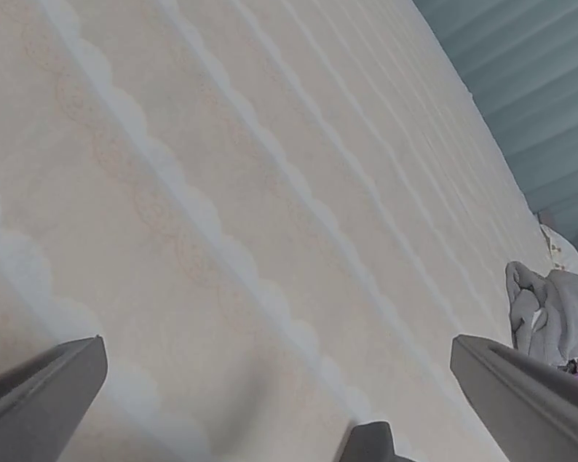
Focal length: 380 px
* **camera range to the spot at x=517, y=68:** 1262 millimetres
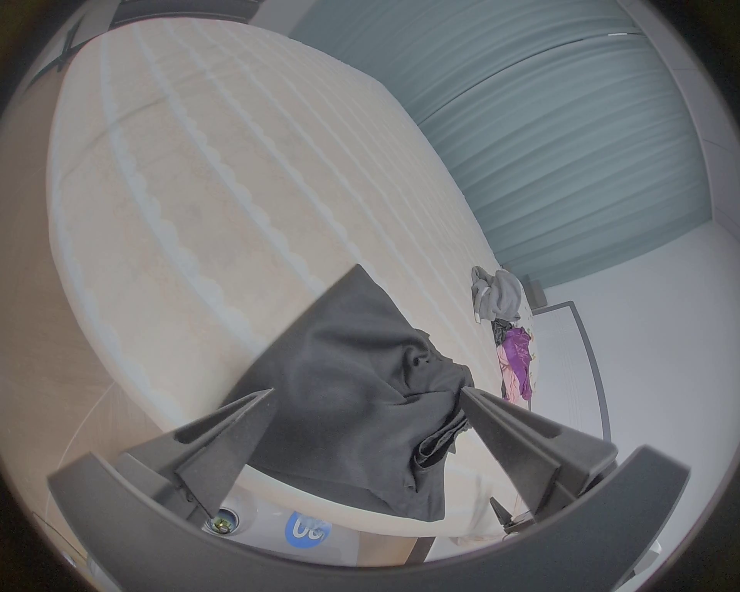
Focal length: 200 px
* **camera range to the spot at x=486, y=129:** 994 millimetres
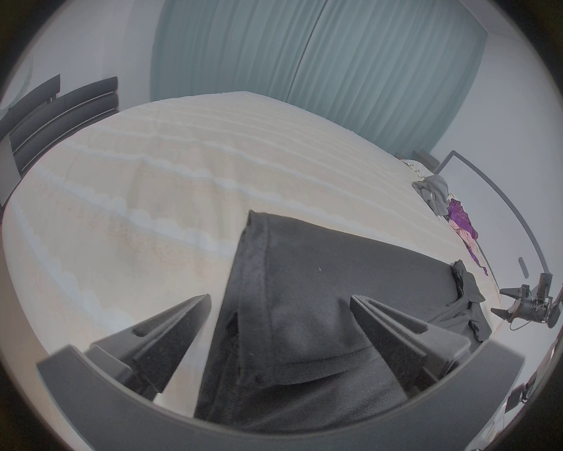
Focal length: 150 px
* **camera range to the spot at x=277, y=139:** 294 millimetres
